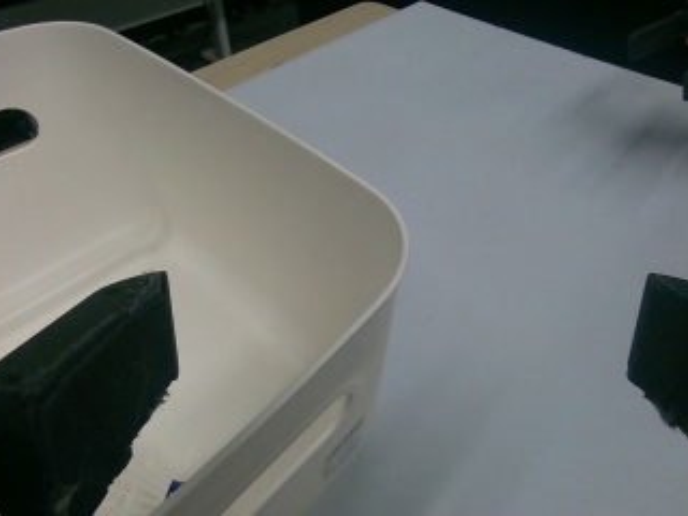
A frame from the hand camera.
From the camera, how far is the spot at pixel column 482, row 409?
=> 263 mm.
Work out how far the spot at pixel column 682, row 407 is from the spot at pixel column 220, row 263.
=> 280 mm.
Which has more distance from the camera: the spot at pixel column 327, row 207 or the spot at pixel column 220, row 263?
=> The spot at pixel column 220, row 263.
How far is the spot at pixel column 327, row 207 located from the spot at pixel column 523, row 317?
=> 183 mm.
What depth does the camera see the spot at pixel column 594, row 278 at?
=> 330 mm.
